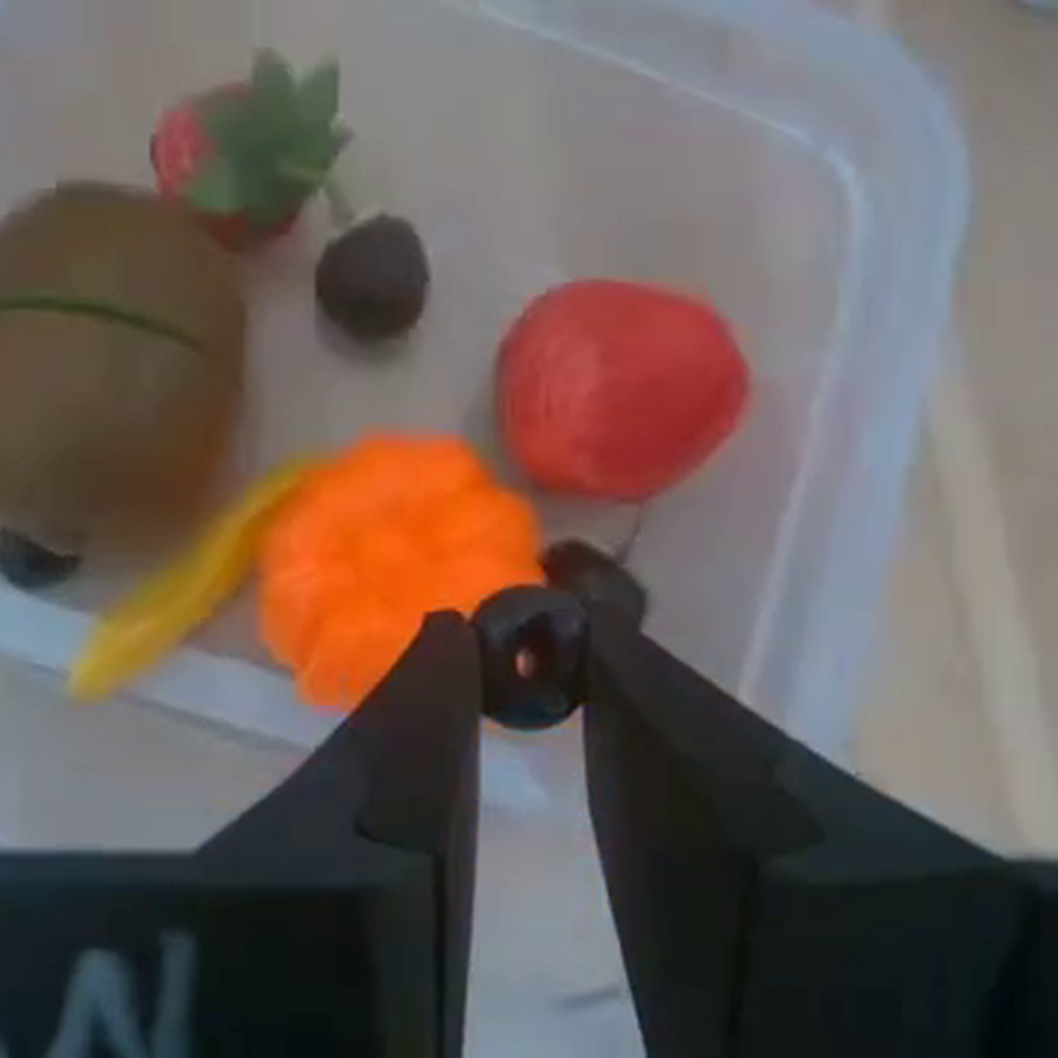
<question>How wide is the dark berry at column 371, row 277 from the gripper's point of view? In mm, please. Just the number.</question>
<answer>25</answer>
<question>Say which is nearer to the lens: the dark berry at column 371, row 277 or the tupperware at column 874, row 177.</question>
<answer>dark berry</answer>
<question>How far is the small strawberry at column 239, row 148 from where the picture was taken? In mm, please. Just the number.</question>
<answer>192</answer>
